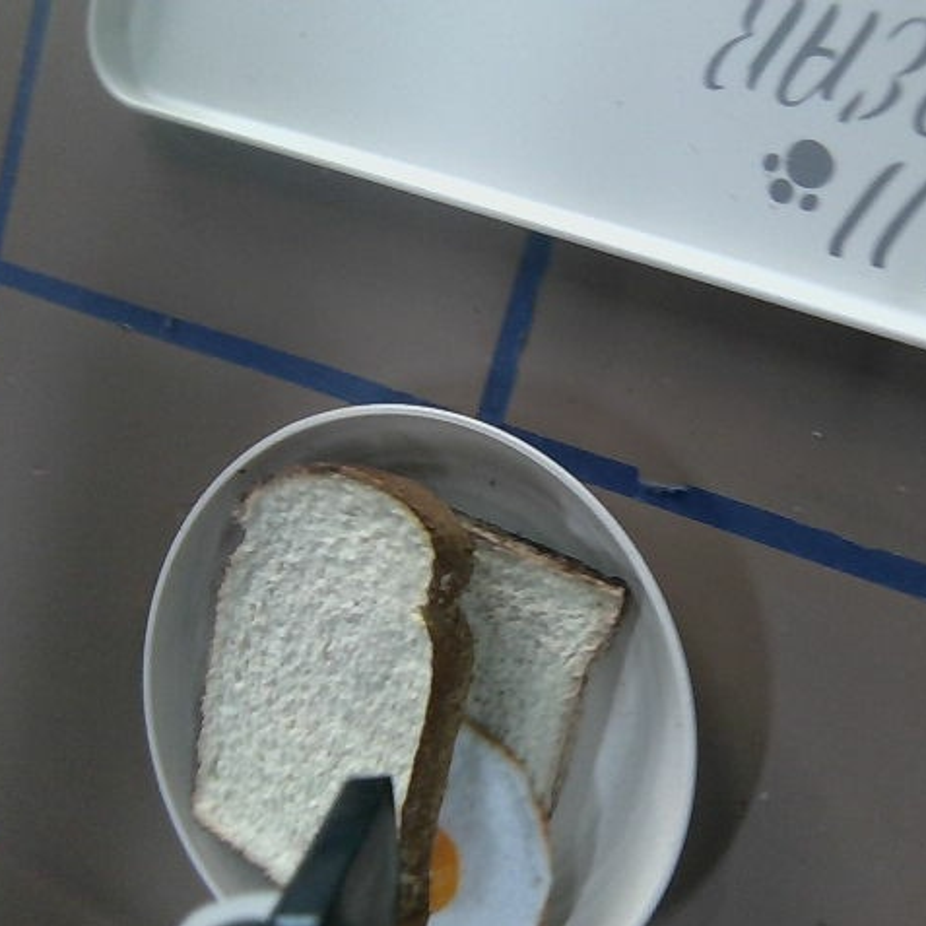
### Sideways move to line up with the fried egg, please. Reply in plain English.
Measured left/right from the fingertips, the fried egg sits 1.8 inches to the left.

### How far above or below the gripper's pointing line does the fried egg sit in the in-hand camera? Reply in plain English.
The end-effector-frame vertical offset from the gripper line to the fried egg comes out to 3.0 inches down.

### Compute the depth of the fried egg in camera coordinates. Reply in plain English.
The camera sees the fried egg at a depth of 11.0 inches.

